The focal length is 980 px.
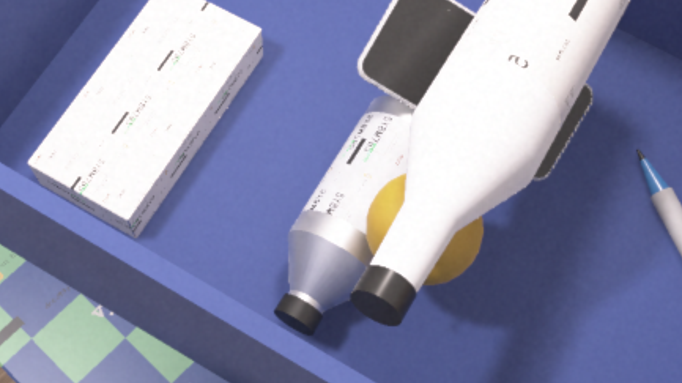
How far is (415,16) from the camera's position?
64.8 cm

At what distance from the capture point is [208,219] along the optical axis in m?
0.695

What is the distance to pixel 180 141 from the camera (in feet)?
2.214

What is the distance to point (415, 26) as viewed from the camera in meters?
0.649

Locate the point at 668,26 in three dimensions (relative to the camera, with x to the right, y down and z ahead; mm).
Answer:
(241, -121, 748)

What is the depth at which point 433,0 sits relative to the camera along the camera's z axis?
0.649m

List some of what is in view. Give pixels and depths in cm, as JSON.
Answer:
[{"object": "box", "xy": [148, 107], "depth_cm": 68.4}]

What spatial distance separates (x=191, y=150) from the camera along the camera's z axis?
69.9cm

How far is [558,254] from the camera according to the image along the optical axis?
27.72 inches

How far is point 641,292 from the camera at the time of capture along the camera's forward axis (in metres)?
0.698
